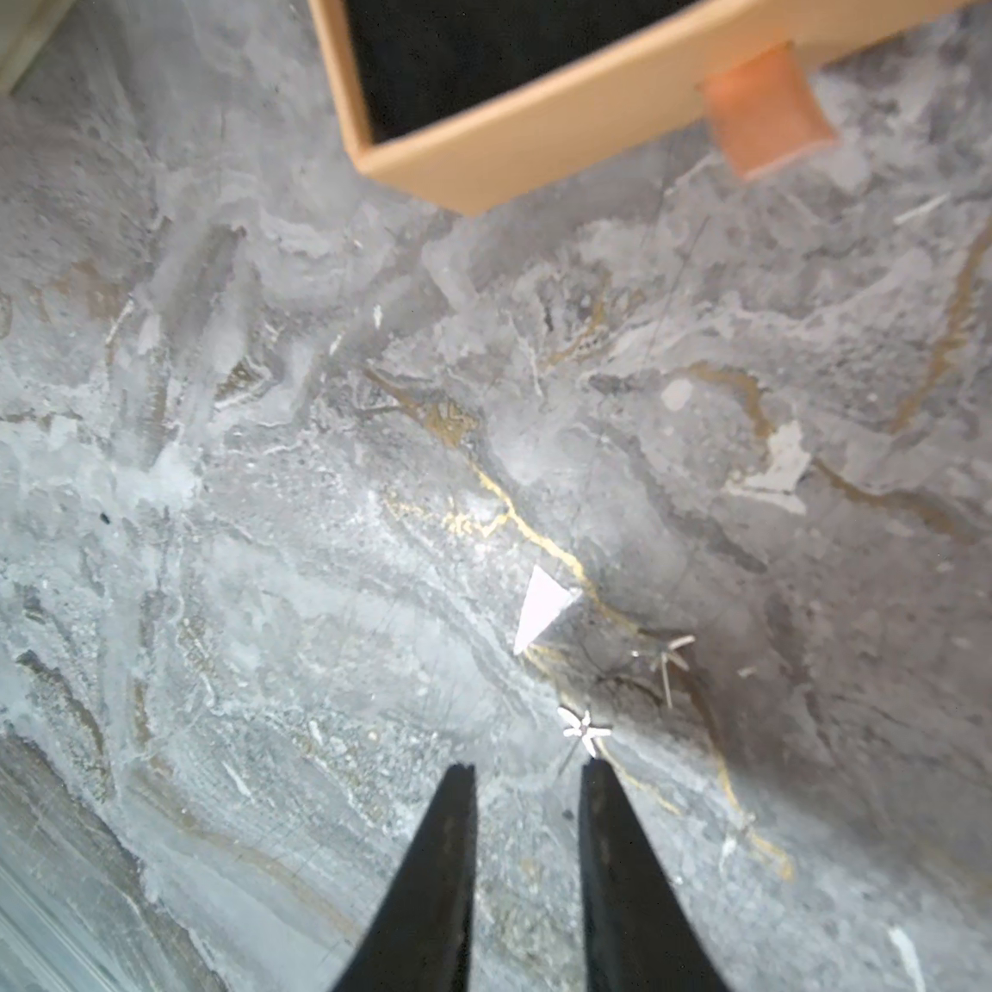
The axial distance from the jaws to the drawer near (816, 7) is 10mm.
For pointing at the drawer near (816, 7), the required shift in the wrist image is up.
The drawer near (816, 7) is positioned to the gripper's right.
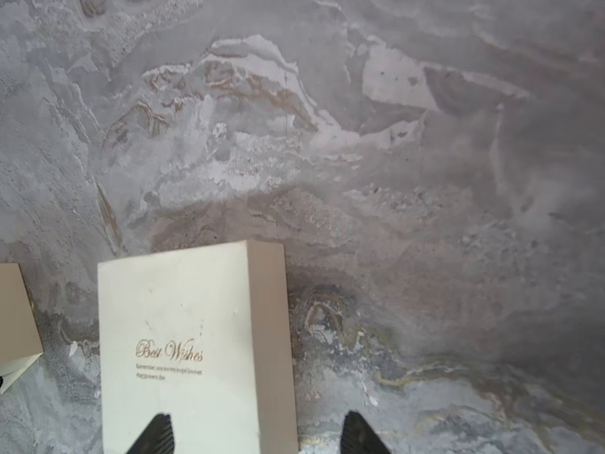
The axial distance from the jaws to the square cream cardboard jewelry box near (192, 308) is 53mm.
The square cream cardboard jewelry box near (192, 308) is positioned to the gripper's left.
